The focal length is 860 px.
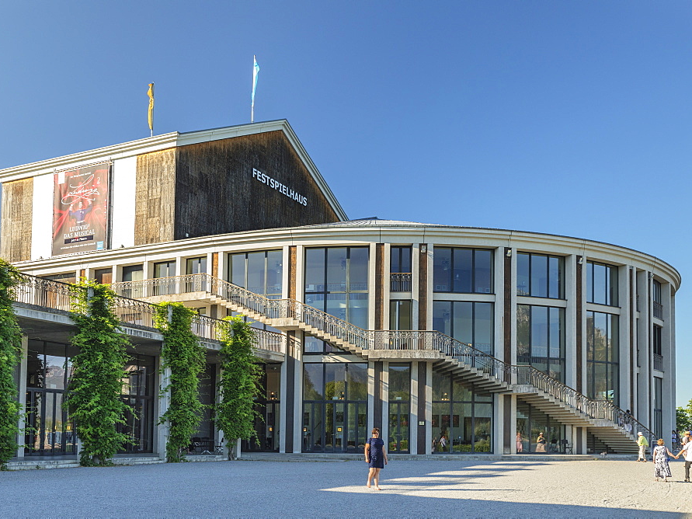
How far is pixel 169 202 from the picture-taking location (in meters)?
40.9

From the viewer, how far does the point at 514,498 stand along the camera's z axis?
17645 millimetres

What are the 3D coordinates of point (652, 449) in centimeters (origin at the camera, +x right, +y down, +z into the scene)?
(1425, 885, 4027)

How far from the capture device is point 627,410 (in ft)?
131

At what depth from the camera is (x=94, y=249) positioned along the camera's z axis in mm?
42151

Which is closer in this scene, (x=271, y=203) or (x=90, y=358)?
(x=90, y=358)

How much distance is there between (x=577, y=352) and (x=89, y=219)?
24.3 metres

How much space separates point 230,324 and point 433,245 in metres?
9.78

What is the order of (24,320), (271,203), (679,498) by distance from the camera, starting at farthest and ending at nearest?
(271,203), (24,320), (679,498)

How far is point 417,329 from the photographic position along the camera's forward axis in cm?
3666

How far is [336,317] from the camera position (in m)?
36.7

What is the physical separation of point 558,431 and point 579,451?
122 cm

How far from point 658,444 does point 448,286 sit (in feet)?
48.0

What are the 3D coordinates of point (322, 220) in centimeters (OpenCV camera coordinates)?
(-143, -241, 5264)

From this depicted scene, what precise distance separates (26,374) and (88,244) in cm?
1583

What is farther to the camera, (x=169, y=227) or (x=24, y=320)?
(x=169, y=227)

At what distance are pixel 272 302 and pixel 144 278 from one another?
7184 millimetres

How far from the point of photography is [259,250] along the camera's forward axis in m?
38.5

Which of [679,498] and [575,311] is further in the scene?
[575,311]

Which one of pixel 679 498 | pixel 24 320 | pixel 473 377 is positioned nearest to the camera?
pixel 679 498

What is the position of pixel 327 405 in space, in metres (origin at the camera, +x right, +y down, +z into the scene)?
(-0.80, 6.23, 36.74)

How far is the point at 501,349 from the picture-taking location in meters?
37.3

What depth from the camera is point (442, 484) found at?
68.8 feet
